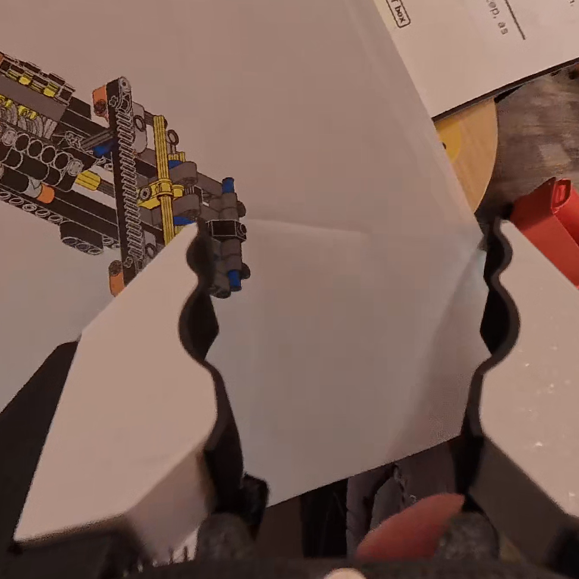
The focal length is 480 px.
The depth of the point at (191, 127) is 15.0 centimeters.
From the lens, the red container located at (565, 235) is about 174.7 centimeters away.
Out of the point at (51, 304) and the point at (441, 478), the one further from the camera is the point at (441, 478).
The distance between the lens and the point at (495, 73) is 14.0 centimeters.
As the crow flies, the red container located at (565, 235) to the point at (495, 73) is 191.3 centimeters.
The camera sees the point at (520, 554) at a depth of 6.8 centimeters.
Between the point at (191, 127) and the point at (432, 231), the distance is 8.0 centimeters.
